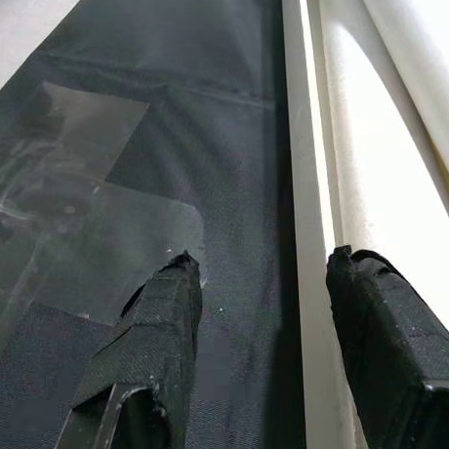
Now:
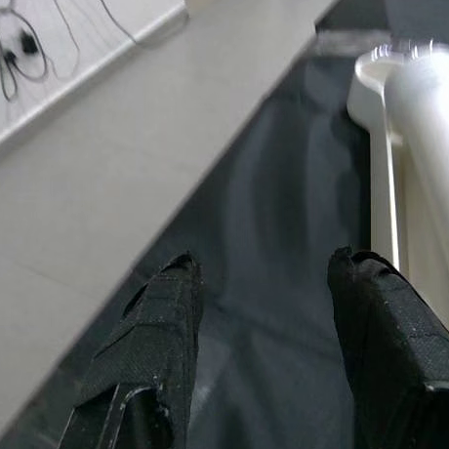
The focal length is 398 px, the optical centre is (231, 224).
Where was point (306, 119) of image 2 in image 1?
out of view
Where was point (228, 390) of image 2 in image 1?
[123, 94]
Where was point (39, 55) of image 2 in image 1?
out of view
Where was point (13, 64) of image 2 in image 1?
out of view
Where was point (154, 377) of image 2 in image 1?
on the gripper
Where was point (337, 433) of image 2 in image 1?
[242, 110]
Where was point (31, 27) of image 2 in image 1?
out of view
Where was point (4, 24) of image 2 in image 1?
out of view
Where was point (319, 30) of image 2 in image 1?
out of view
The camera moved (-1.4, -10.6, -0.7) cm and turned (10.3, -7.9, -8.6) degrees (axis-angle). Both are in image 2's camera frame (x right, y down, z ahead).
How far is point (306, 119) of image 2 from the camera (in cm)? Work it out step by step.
In image 1: out of view, so can't triangulate
Depth ~ 32.1 cm
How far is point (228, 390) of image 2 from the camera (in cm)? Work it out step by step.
In image 1: (123, 94)
Lens distortion: small
Without the rotation = (123, 94) rotated by (-10.3, 7.9, 8.6) degrees = (197, 162)
Parallax in y = 162 - 390 = -228 px
Pixels from centre = 162 - 224 = -62 px
Depth = (focal length * move down - pixels from centre * move ahead) / parallax = (398 * (-10.6) - (-62) * (-0.7)) / (-228) = (-4218.8 - 43.4) / (-228) = -4262.2 / (-228) = 18.7 cm
